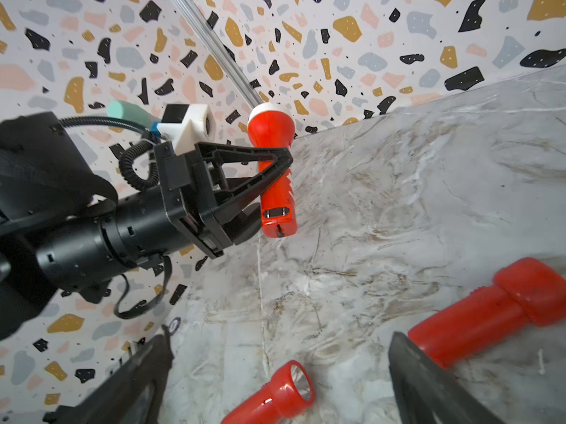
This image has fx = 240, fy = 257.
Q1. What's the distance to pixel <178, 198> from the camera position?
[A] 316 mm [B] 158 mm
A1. [B] 158 mm

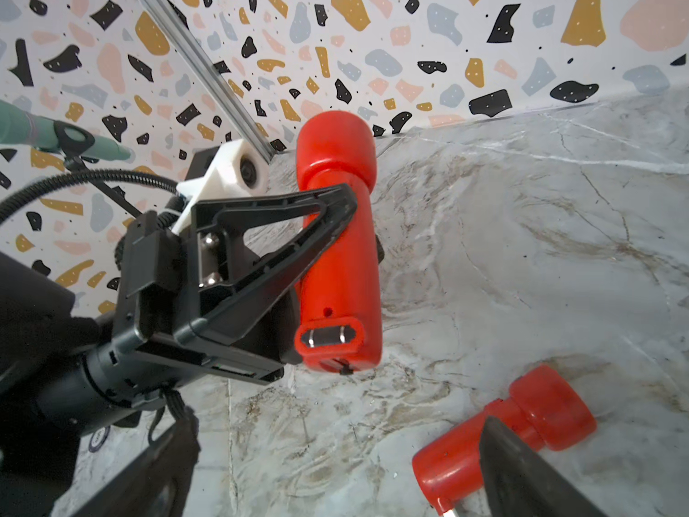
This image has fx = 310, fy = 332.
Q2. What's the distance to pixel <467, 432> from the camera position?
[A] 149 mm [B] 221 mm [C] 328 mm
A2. [B] 221 mm

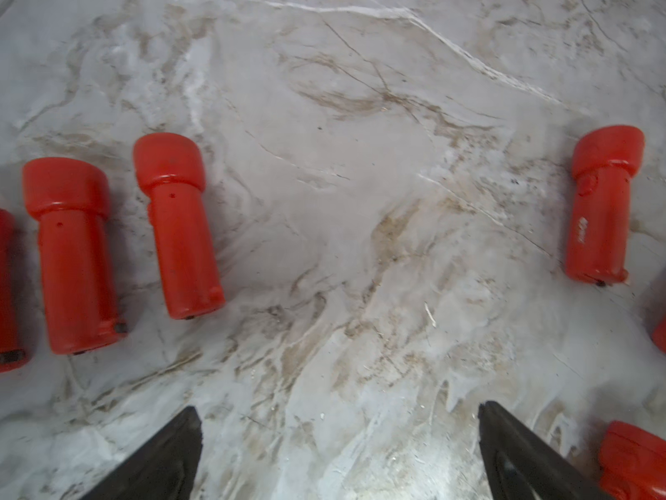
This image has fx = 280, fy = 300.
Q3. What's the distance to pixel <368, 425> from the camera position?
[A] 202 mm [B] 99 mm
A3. [A] 202 mm

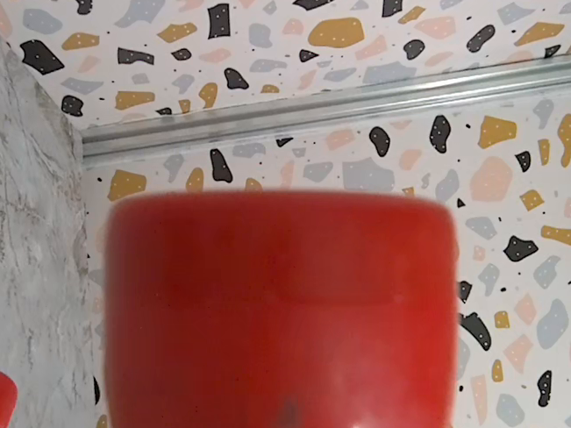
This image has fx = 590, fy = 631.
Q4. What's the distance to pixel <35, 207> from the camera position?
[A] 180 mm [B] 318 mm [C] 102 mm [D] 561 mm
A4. [D] 561 mm

